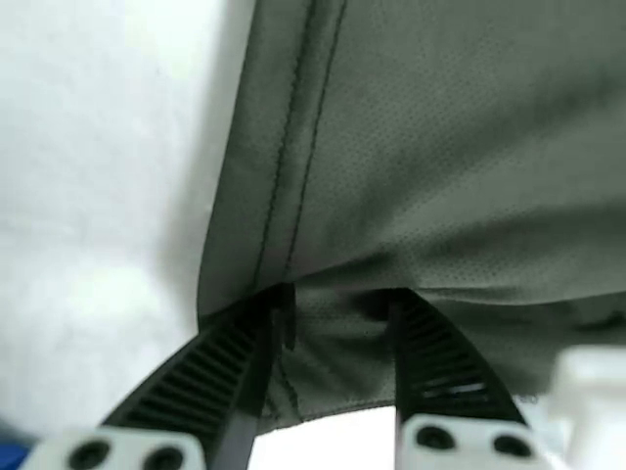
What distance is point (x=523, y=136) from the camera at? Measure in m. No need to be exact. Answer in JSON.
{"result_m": 0.11}

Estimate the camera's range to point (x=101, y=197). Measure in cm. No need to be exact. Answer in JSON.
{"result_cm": 14}

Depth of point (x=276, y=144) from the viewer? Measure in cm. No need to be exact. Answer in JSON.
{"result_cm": 11}

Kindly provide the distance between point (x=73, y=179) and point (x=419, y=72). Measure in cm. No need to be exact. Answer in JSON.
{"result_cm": 10}

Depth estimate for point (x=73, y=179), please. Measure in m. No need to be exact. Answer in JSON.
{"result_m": 0.14}

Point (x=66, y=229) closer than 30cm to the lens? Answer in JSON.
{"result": true}

